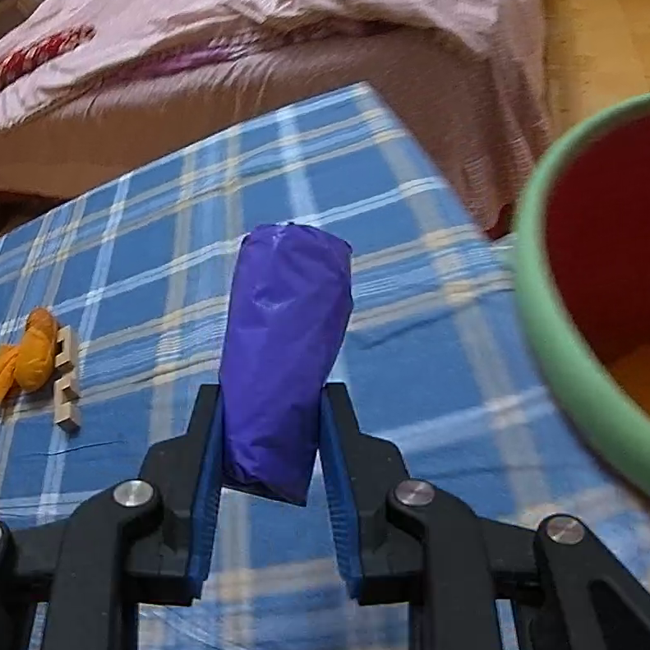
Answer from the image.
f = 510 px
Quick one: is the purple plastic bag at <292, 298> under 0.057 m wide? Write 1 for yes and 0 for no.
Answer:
1
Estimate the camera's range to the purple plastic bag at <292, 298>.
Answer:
125 mm
